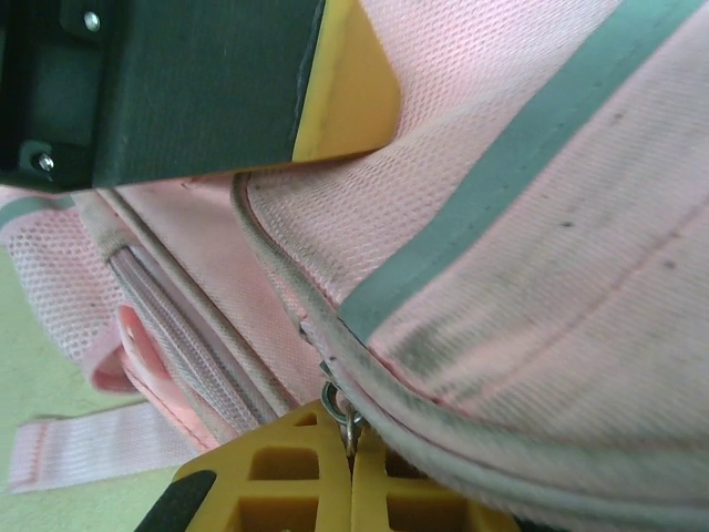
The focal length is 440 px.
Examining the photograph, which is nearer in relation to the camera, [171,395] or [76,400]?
[171,395]

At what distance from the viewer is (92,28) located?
7.1 cm

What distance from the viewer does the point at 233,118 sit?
0.268 feet

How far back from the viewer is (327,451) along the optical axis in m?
0.07

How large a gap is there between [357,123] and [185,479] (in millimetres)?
77

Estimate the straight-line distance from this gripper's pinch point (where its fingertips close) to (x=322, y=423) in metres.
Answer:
0.02

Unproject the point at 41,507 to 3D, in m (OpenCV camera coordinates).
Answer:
(-0.117, 0.092, 0.164)

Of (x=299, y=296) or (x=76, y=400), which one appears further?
(x=76, y=400)

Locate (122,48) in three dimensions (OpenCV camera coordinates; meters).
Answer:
(-0.039, -0.036, 0.073)

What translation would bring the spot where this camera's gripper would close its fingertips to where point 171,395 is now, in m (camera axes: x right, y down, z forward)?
(-0.059, 0.009, 0.047)

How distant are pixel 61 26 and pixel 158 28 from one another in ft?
0.05

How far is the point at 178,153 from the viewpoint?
0.261 feet

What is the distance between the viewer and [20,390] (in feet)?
0.63

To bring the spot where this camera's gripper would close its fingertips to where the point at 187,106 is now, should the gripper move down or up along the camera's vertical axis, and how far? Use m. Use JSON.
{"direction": "up", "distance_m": 0.062}

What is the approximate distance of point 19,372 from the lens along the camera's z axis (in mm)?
195

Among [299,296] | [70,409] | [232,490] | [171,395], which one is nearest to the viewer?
[232,490]

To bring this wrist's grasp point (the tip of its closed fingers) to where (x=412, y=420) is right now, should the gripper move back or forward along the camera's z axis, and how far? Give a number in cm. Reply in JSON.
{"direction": "back", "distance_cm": 2.9}

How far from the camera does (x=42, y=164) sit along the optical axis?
0.245 feet

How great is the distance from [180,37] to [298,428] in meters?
0.07

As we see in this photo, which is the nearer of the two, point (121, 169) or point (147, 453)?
point (121, 169)

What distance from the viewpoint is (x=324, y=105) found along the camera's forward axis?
0.09m

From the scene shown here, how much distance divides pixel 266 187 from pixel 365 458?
6.1 centimetres

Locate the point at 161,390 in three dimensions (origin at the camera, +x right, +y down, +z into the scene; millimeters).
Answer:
(-62, 41, 141)

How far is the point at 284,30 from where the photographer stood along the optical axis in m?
0.08

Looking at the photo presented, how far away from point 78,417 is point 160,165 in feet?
0.50

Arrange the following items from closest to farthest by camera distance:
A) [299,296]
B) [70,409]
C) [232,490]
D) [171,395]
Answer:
[232,490]
[299,296]
[171,395]
[70,409]
